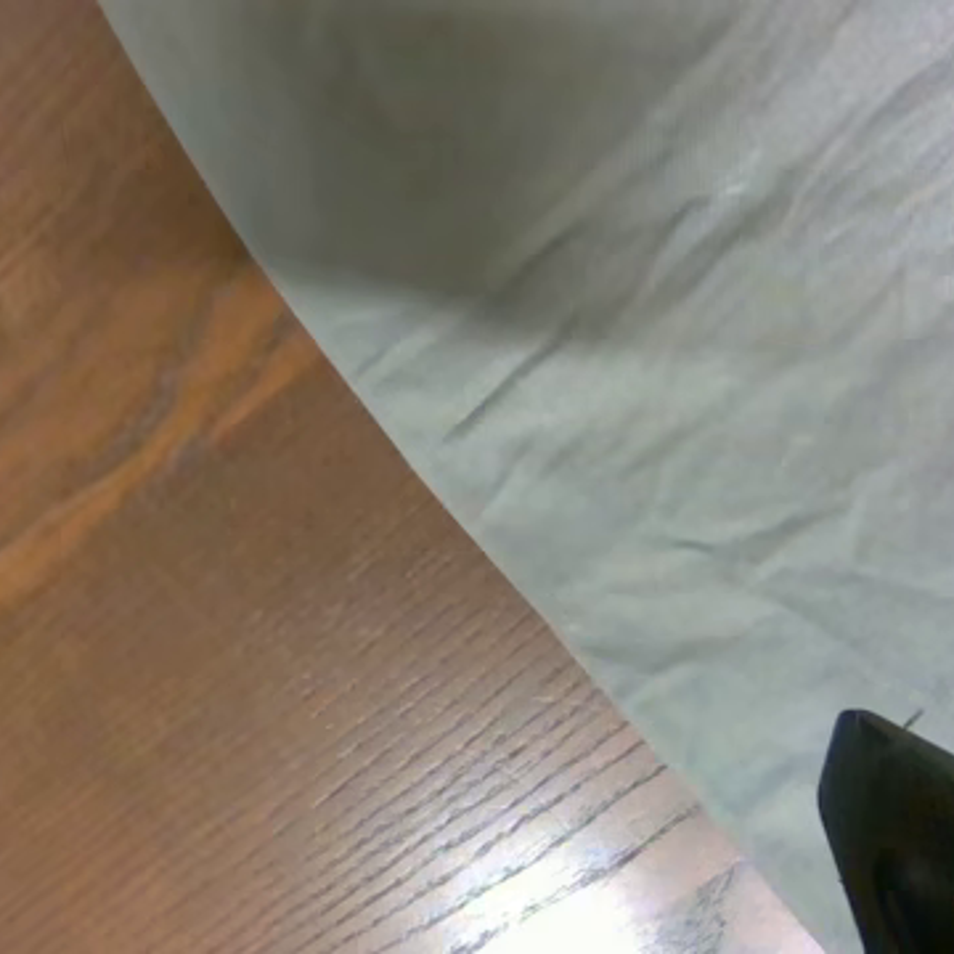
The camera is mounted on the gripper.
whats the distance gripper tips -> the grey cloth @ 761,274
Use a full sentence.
The gap from the gripper tips to the grey cloth @ 761,274 is around 6.6 inches.
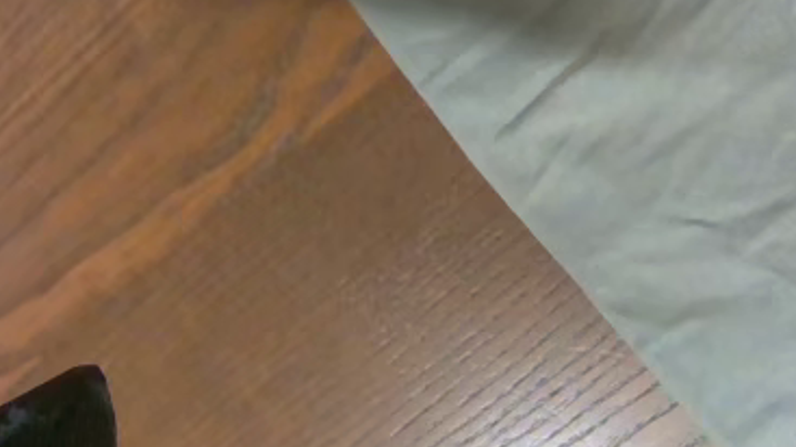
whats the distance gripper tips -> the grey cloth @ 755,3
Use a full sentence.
The gap from the gripper tips to the grey cloth @ 755,3 is around 6.6 inches.
